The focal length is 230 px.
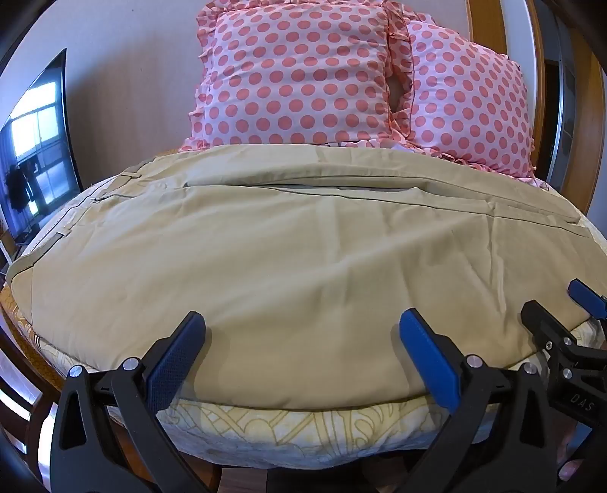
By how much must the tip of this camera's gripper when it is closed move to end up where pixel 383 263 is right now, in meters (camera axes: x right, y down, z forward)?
(0.053, -0.024, 0.017)

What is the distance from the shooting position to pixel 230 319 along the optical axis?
120 millimetres

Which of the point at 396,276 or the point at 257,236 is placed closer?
the point at 396,276

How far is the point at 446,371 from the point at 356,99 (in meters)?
0.488

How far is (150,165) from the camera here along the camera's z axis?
0.374m

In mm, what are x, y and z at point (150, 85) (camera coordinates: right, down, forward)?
(-459, -487, 463)

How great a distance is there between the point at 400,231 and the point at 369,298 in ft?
0.262

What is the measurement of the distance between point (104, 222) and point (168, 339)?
0.761 ft

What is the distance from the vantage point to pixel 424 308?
0.121 m

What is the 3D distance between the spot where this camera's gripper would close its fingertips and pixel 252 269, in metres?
0.045

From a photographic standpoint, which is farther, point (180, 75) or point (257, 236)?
point (180, 75)

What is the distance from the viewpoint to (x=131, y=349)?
0.095m

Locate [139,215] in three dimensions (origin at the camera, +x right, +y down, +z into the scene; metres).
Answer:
(-0.177, -0.035, 0.208)

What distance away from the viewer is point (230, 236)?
181mm

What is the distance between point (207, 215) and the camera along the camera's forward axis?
0.205 metres

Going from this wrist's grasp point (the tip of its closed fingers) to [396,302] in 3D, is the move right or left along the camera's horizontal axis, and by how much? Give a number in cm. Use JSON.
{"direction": "right", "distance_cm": 5.4}

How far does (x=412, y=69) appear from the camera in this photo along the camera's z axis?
399mm

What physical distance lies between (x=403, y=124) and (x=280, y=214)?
0.452m

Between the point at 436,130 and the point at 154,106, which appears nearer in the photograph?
the point at 436,130

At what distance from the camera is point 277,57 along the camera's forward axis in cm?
37.2

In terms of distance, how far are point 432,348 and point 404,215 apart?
15.6cm

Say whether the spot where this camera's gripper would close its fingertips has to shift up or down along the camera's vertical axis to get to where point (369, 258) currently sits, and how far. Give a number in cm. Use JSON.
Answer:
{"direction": "up", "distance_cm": 2.7}

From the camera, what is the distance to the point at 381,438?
70 mm

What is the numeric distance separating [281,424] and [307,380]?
0.079 ft

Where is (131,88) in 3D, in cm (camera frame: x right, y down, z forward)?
(-54.1, -50.2, 45.4)

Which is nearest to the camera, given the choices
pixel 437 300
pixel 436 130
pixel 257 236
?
pixel 437 300

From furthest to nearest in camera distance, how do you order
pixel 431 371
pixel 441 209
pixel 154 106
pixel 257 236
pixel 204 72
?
pixel 154 106 > pixel 204 72 > pixel 441 209 > pixel 257 236 > pixel 431 371
